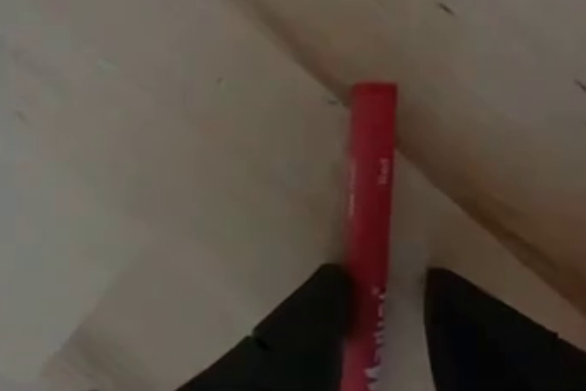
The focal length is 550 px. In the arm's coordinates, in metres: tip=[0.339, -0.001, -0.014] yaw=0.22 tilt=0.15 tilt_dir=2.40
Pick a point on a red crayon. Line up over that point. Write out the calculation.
Red crayon: at (369, 213)
Going straight down, the gripper lands at: (395, 296)
Offset right in the image ≈ -0.005 m
Offset up in the image ≈ 0.019 m
Image right, in the arm's axes = (cos(yaw), sin(yaw)) = (cos(0.22), sin(0.22)) = (0.976, 0.218)
Image up, in the arm's axes = (-sin(yaw), cos(yaw)) = (-0.218, 0.976)
Move = offset right * image right + offset up * image up = -0.005 * (0.976, 0.218) + 0.019 * (-0.218, 0.976) = (-0.009, 0.017) m
Target = tip + move = (0.339, -0.001) + (-0.009, 0.017) = (0.330, 0.016) m
Length of the move = sqrt((-0.009)^2 + 0.017^2) = 0.019 m
Lined up before the move (within 0.02 m)? 0.019 < 0.02, so yes
